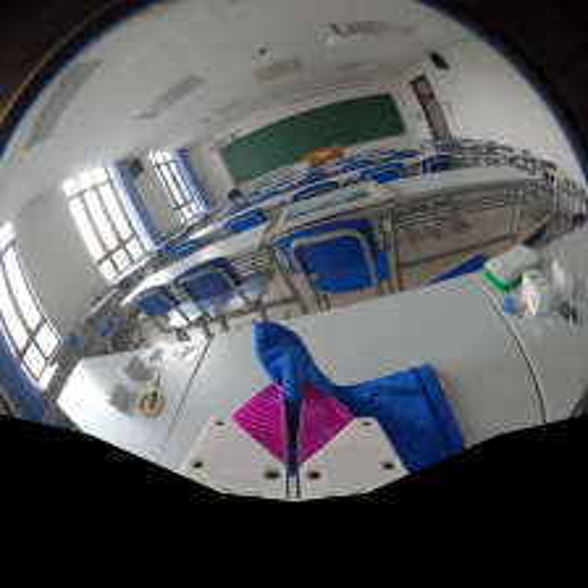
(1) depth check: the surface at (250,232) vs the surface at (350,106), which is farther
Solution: Probably the surface at (350,106).
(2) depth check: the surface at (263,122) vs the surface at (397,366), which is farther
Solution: Probably the surface at (263,122).
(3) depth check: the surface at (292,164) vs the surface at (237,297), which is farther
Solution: Probably the surface at (292,164).
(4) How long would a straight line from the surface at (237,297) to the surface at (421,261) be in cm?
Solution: 131 cm
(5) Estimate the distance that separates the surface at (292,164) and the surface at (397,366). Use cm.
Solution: Around 693 cm.
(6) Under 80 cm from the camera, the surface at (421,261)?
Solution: No.
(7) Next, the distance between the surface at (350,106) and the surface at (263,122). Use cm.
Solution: Approximately 260 cm.
